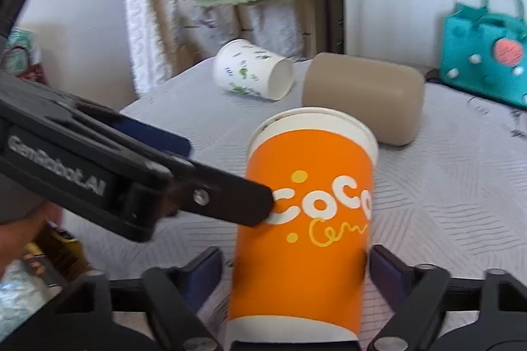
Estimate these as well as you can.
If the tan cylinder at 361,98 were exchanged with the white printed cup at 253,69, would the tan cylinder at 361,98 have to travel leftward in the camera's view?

Yes

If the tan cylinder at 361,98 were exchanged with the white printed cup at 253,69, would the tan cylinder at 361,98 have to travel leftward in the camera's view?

Yes

